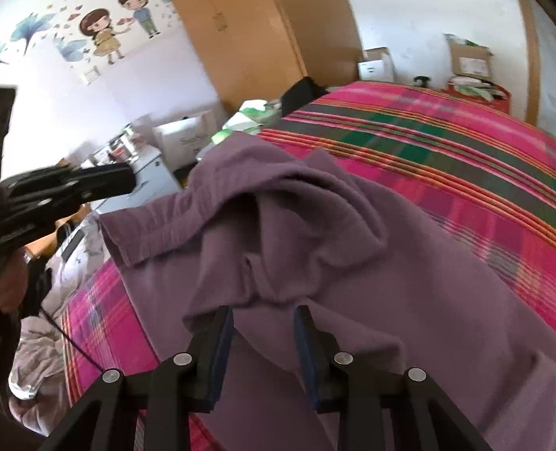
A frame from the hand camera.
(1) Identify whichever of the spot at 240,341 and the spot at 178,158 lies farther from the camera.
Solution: the spot at 178,158
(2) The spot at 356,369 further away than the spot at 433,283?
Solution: no
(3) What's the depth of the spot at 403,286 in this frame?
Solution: 13.0 cm
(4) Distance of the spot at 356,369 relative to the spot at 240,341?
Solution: 9.8 cm
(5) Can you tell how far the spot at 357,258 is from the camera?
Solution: 14.6 cm
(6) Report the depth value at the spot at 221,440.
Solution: 10.4 cm
